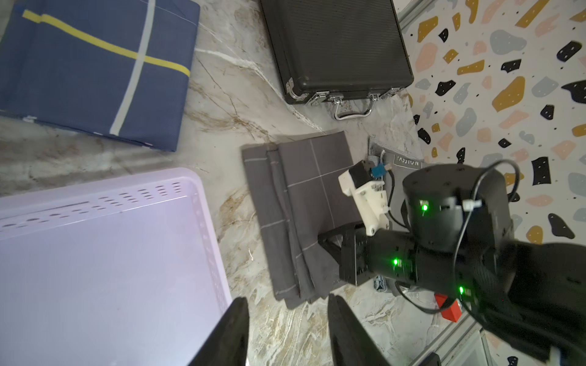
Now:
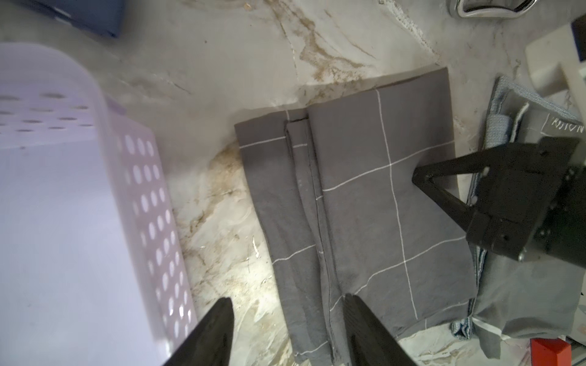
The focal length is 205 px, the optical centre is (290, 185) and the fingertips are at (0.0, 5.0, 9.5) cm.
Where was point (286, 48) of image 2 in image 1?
[255, 144]
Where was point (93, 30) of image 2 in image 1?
[161, 149]
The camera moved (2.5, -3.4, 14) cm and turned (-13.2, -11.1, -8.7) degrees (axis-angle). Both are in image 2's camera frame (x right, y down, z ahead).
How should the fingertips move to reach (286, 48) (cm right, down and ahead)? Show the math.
Match in image 1: (255, 144)
Lens distortion: small, but non-square pixels can throw off triangulation
Depth ≈ 16.6 cm
Right of the camera ≈ -0.3 cm
Down from the camera ≈ -10.5 cm
Offset = (right, down, depth) − fingertips = (-0.3, -10.5, 16.6) − (0.0, 5.0, 9.5) = (-0.3, -15.5, 7.1) cm
Between the fingers? no
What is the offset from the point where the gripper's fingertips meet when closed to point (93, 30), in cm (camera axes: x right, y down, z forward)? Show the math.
Match in image 1: (161, 149)
Lens distortion: small
With the camera's turn undone = (161, 149) rotated by (13.2, 11.1, 8.7) degrees = (214, 87)
Disparity in x = 214 − 93 = 121 px
Pixels from centre = 214 − 290 = -76 px
Depth = (focal length × move right − pixels from centre × move ahead) / disparity = (205 × 2.5 − (-76) × 14) / 121 = (512.5 − (-1064)) / 121 = 1576.5 / 121 = 13.0 cm
Right of the camera ≈ -12.5 cm
Down from the camera ≈ -9.3 cm
Offset = (right, down, depth) − fingertips = (-12.5, -9.3, 13.0) − (0.0, 5.0, 9.5) = (-12.5, -14.3, 3.5) cm
Between the fingers? no
